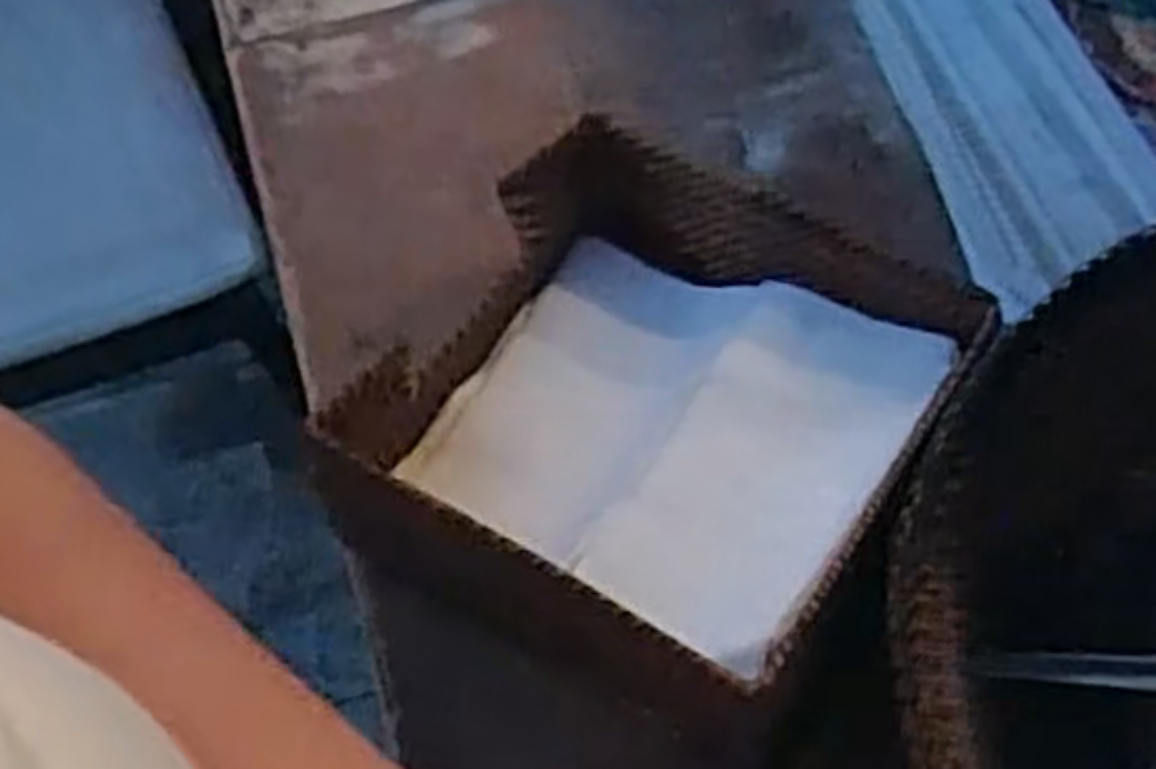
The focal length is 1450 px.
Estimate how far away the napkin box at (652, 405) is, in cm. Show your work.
Opposite edges: (341, 387), (800, 651)
Physical span: about 16.4 cm
Span in pixels = sqrt((800 - 341)^2 + (651 - 387)^2) = 530 px
Distance = focal length * physical span / span in pixels = 1450 * 16.4 / 530 = 44.9 cm
